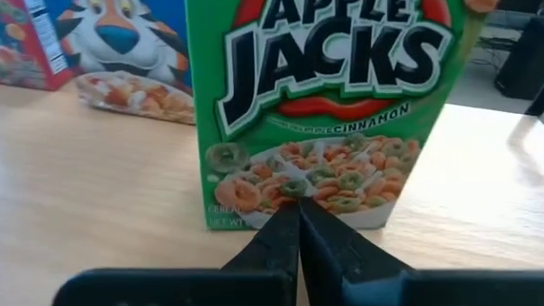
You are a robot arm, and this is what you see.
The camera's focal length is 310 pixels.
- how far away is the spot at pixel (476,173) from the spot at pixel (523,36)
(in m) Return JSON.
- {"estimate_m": 3.184}
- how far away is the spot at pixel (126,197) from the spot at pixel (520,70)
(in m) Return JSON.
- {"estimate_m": 3.160}
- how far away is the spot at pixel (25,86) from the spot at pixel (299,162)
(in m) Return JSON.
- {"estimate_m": 0.184}
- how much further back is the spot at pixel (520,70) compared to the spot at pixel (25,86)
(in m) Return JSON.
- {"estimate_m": 2.265}
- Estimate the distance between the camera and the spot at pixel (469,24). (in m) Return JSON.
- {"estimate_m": 0.074}
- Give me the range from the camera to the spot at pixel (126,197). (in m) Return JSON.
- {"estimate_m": 0.124}
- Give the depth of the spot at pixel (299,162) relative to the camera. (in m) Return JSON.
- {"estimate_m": 0.098}
